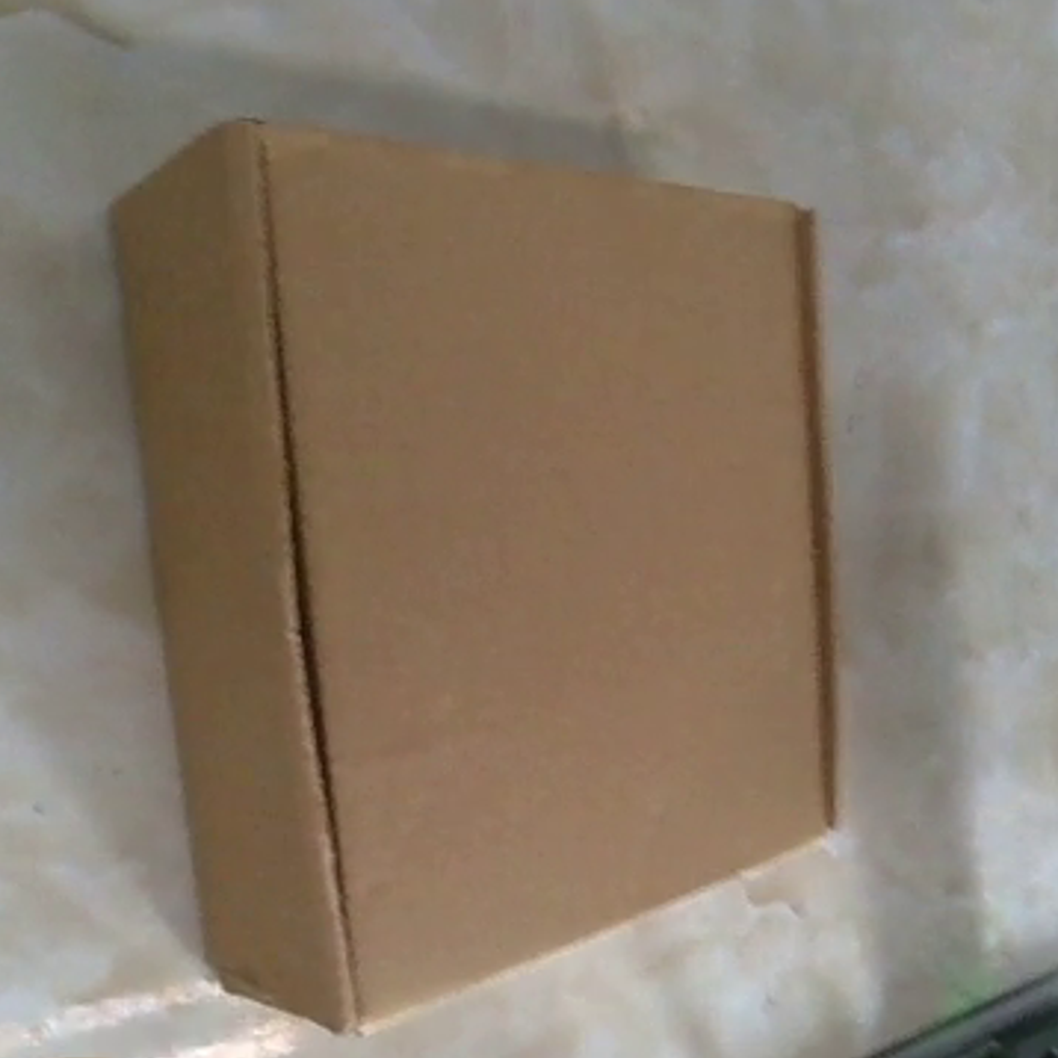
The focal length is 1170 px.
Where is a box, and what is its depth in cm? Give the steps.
Pixel: (480, 412)
Endpoints: (453, 156), (548, 948)
Apparent span = √((548 - 453)² + (948 - 156)²) = 798 px
Physical span ≈ 14.8 cm
Depth = focal length · physical span / apparent span = 1170 · 14.8 / 798 = 21.7 cm
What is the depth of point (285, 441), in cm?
18.9
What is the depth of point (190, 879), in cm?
23.7
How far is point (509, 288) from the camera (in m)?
0.214
